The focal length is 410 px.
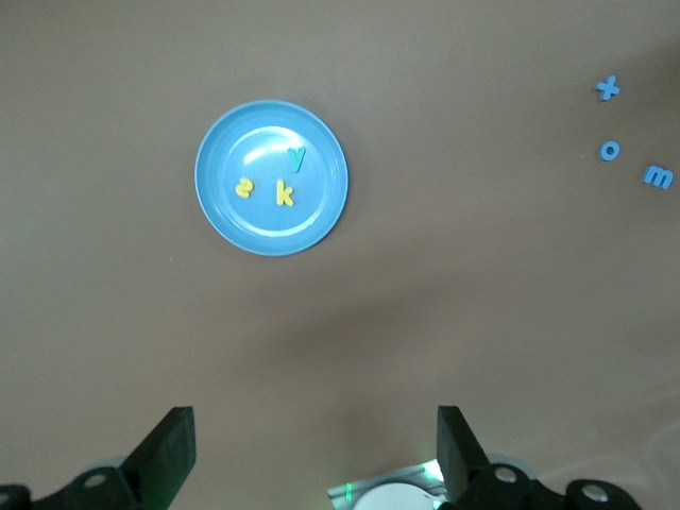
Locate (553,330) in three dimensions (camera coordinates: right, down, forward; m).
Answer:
(0.314, 0.107, 0.613)

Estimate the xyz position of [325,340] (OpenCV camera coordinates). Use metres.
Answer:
(-0.026, 0.119, 0.607)

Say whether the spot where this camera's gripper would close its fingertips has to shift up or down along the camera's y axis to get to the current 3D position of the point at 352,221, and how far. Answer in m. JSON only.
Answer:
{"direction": "up", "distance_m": 0.115}

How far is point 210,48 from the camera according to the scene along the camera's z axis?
51.8cm

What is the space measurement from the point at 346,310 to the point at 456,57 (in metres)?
0.369

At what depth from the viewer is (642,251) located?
59.0 cm

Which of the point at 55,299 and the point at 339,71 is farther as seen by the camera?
the point at 55,299

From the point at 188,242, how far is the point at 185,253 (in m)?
0.016

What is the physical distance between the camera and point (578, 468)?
2.190ft

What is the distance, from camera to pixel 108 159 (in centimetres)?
54.4

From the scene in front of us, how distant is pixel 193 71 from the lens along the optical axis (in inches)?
20.59

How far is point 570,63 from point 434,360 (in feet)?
1.465

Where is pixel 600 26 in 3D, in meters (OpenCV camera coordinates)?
(0.330, -0.299, 0.523)

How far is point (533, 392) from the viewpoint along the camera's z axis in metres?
0.635

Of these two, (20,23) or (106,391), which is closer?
(20,23)

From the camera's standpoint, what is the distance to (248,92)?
531mm

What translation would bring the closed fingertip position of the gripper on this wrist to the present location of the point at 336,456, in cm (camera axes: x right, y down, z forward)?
(-0.1, 25.0, 48.8)

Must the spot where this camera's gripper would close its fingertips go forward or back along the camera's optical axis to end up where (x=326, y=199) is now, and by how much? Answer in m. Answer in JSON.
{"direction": "forward", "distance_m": 0.387}

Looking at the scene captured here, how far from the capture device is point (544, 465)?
66.5 centimetres

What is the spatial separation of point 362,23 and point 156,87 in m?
0.276

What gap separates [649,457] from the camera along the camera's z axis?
666 millimetres

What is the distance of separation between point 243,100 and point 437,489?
661 millimetres

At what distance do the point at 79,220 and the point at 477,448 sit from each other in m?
0.607

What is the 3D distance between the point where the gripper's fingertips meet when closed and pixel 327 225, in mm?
399

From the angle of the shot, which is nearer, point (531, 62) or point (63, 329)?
point (531, 62)
